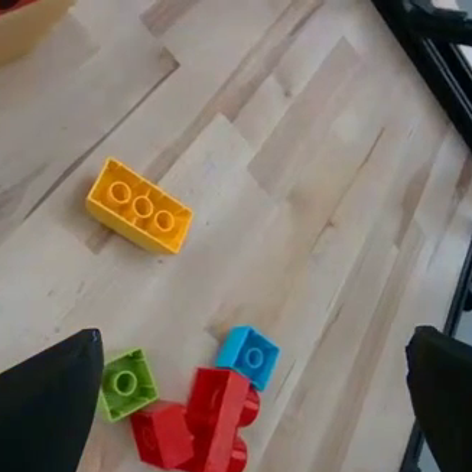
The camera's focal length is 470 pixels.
From this camera angle, which side of the lime-green block at column 127, row 383 should you search to find the blue block at column 250, row 354: right or left? Return JSON. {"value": "right"}
If the image were displayed upside down on a monitor, which of the lime-green block at column 127, row 383 or the orange block at column 127, row 202 would a viewer see further down the screen? Return JSON. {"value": "the orange block"}
If the blue block at column 250, row 354 tows the red block at column 163, row 435 behind it, which way is the pair heading in the image, right or left? Return JSON. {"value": "right"}
Suppose the picture is drawn on a screen starting at its top row. Which shows up first, the orange block at column 127, row 202 or the lime-green block at column 127, row 383? Return JSON. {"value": "the orange block"}
